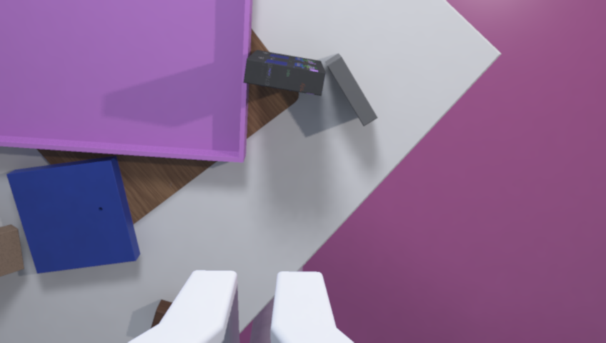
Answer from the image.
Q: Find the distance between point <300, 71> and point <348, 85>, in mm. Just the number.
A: 80
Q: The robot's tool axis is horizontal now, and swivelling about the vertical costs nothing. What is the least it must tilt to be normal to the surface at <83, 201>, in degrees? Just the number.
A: 90
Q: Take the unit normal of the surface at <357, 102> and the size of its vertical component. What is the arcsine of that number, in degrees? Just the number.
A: 90
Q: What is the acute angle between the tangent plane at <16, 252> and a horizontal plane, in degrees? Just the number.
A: 49
